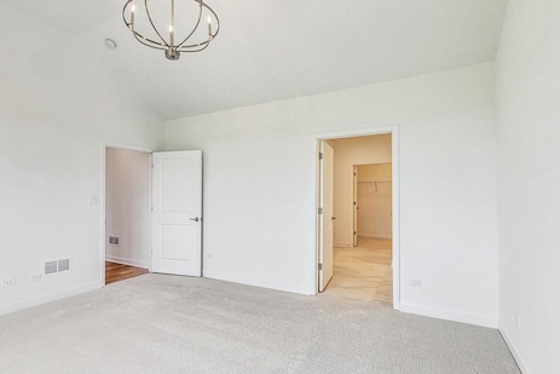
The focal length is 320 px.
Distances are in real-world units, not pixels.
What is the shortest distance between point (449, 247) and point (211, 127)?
12.0 ft

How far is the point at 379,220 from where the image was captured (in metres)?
10.6

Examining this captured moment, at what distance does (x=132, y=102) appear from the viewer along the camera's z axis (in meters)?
4.77

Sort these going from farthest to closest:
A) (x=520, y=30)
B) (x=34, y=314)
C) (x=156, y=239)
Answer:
(x=156, y=239)
(x=34, y=314)
(x=520, y=30)

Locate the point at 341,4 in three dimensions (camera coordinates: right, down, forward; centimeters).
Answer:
(55, -171, 314)

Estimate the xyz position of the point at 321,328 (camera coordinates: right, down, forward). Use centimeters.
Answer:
(39, 142, 326)

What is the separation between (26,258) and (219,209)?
104 inches

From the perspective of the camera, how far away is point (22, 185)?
339 cm

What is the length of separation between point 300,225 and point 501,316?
227cm

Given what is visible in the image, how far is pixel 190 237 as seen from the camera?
16.7 ft

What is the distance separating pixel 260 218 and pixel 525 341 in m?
3.07

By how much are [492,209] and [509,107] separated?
1.10 meters

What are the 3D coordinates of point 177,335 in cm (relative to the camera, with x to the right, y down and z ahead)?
(-98, 141, 288)

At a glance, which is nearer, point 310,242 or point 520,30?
point 520,30

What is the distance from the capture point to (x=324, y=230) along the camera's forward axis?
4656 mm

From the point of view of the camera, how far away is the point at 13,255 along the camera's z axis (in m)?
3.31

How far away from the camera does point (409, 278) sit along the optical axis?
3.89 m

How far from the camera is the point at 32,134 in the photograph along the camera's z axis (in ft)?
11.4

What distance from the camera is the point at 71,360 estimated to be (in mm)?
2331

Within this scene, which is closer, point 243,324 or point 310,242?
point 243,324

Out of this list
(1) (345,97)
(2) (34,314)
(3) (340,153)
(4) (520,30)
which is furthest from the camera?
(3) (340,153)

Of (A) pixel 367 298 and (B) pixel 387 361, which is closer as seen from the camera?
(B) pixel 387 361

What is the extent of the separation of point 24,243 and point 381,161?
7.42m
